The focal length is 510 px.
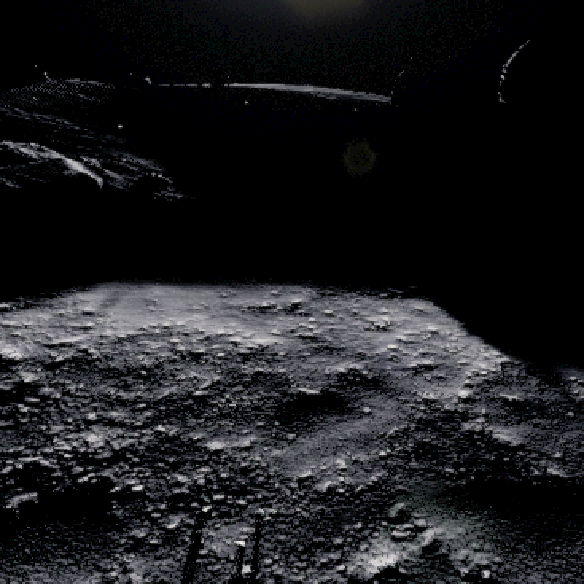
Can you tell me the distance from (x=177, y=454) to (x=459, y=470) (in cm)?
147

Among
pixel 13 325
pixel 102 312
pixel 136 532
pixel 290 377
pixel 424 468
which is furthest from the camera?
pixel 102 312

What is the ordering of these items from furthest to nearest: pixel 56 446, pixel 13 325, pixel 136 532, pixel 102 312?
1. pixel 102 312
2. pixel 13 325
3. pixel 56 446
4. pixel 136 532

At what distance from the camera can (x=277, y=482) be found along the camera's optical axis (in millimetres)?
2653

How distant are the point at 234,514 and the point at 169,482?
0.38 metres

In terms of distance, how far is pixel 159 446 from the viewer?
2883 mm

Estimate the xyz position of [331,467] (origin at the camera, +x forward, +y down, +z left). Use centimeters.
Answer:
(274, 91, -23)

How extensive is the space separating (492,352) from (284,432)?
1.81 meters

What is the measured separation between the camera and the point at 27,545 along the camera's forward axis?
94.2 inches

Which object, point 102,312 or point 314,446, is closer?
point 314,446

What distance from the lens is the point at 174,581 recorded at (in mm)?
2225

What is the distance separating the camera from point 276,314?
14.3 ft

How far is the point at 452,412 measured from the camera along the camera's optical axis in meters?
3.11

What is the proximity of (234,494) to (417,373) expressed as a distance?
1483 millimetres

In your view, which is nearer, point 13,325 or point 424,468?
point 424,468

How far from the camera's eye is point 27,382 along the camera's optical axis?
11.0ft

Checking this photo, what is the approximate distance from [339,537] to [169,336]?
202cm

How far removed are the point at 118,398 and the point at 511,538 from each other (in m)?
2.25

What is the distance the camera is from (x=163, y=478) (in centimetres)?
269

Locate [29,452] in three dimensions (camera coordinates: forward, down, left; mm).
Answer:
(2853, 781, 1252)

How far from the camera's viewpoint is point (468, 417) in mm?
3075

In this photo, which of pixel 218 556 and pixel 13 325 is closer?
pixel 218 556

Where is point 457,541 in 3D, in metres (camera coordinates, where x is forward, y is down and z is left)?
(2.33, 1.13, -0.77)
